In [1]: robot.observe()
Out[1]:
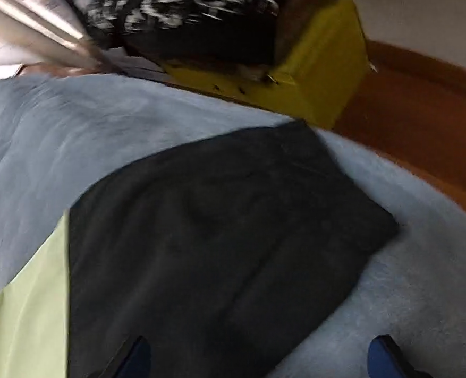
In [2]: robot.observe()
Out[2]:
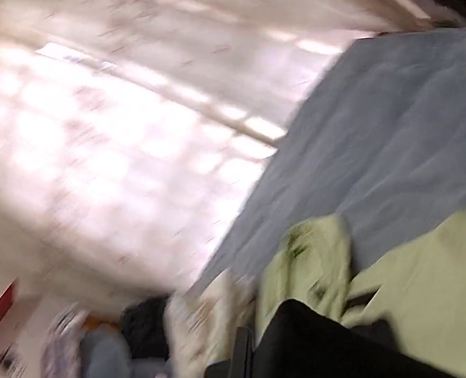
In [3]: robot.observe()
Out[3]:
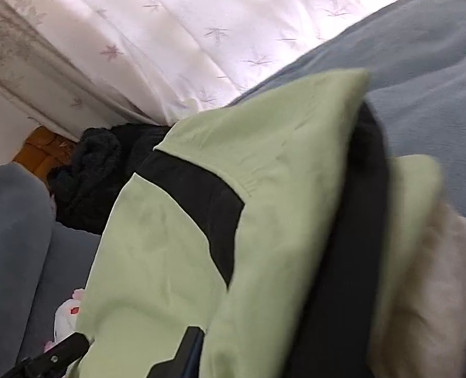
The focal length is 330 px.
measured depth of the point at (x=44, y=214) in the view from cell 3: 65.7 centimetres
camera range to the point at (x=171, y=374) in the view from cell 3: 8.2 centimetres
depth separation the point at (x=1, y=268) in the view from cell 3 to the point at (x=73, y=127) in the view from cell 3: 68.3 centimetres
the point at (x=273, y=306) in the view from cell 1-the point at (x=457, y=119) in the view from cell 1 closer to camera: The point at (x=273, y=306) in the view from cell 1
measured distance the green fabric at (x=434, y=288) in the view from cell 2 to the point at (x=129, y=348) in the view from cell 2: 156.3 centimetres
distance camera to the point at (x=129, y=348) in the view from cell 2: 145.8 centimetres
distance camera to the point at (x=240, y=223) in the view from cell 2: 132.9 centimetres
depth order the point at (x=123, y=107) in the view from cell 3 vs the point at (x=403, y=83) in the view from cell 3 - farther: The point at (x=123, y=107) in the view from cell 3
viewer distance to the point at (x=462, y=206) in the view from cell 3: 21.4 centimetres
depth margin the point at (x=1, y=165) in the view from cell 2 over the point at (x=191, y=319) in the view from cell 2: 78.5 centimetres
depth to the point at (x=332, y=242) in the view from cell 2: 53.1 centimetres
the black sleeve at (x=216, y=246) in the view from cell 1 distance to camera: 13.7 centimetres
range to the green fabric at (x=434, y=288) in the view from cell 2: 27.4 centimetres
